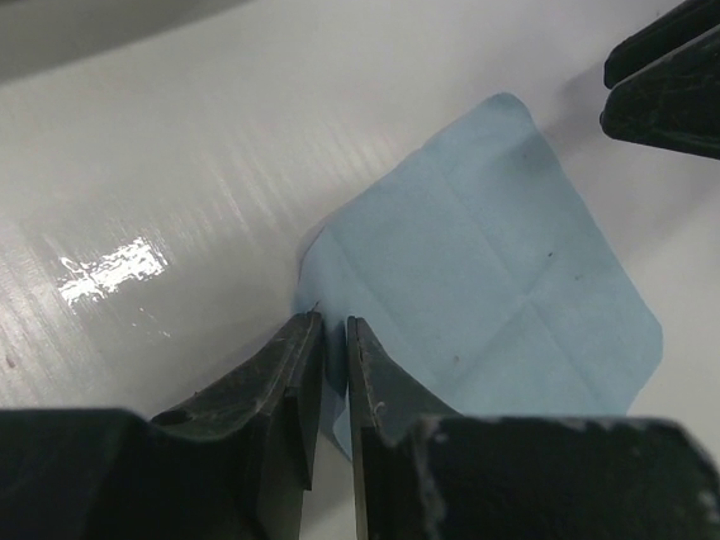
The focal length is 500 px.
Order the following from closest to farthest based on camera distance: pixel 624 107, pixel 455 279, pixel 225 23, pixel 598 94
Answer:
pixel 624 107, pixel 225 23, pixel 455 279, pixel 598 94

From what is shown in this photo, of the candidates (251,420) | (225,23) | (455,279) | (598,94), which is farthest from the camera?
(598,94)

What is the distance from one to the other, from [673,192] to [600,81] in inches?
2.45

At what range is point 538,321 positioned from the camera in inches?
7.49

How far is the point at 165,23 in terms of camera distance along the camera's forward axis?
5.64 inches

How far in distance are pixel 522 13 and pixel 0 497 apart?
224mm

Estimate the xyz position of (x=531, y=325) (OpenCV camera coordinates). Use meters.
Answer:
(0.065, 0.021, 0.189)

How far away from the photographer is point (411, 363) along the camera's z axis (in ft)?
0.548

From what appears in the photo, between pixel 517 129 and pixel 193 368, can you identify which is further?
pixel 517 129

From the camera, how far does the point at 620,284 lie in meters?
0.210

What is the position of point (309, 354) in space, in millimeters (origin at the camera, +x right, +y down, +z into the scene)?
(-12, 21, 121)

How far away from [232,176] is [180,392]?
6.4cm

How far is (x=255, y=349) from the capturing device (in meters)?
0.147

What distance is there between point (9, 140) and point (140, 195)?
34 mm

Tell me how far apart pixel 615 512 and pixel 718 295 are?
25.6cm

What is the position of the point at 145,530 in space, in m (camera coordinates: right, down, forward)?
(-0.016, 0.019, 0.036)

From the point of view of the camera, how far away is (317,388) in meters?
0.142

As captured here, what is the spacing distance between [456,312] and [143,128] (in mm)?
116

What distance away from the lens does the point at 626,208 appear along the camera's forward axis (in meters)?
0.215

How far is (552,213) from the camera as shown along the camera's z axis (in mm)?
197

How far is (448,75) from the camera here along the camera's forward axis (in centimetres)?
18.2

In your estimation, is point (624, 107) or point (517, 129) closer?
point (624, 107)
